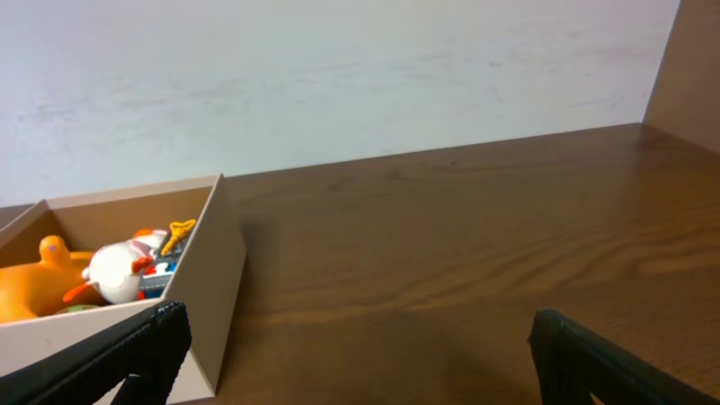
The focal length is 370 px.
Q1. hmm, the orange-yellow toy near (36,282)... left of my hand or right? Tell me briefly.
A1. Looks like left.

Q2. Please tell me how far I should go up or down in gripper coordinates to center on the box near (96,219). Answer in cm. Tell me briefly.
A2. It's 10.4 cm down in the gripper's frame.

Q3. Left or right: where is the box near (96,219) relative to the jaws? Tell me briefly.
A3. Left, no doubt.

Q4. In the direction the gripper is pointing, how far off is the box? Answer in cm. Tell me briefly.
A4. 26.1 cm in the pointing direction.

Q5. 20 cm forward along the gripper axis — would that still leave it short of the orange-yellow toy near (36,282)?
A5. nope

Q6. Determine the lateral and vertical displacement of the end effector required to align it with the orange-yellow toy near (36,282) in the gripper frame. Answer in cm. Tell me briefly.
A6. It's 25.0 cm left and 10.4 cm down.

